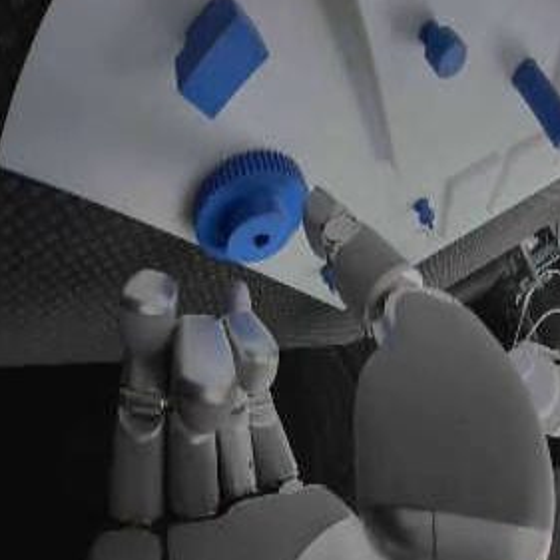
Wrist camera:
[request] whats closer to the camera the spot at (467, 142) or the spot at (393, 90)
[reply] the spot at (393, 90)
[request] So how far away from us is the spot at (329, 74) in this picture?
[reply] 9.7 centimeters
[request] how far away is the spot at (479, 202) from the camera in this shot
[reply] 22.8 centimeters
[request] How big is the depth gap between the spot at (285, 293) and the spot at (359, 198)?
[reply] 10.3 centimeters
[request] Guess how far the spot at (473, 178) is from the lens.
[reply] 18.1 centimeters
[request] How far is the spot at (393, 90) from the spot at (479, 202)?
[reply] 20.6 centimeters
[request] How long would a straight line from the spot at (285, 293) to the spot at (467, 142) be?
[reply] 19.8 centimeters
